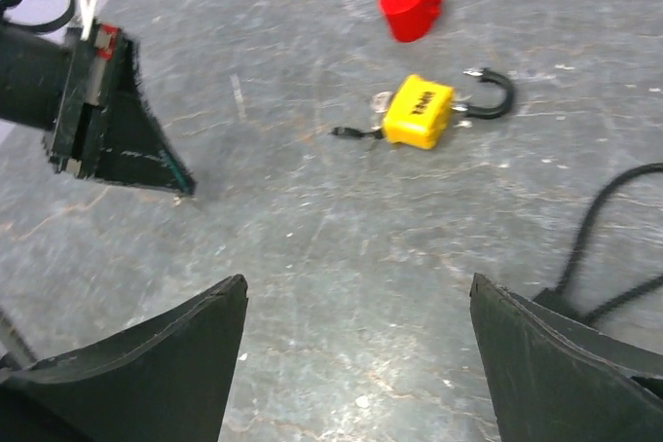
1. What depth would a depth sensor at the camera report for the small red marking located at <107, 41>? A rough figure will do. Use a full sentence.
The small red marking located at <107, 41> appears at a camera distance of 25 cm.
2. Do we move right or left to line up with the small red marking located at <107, 41>? Use a full sentence.
The lateral correction needed for the small red marking located at <107, 41> is to the left.
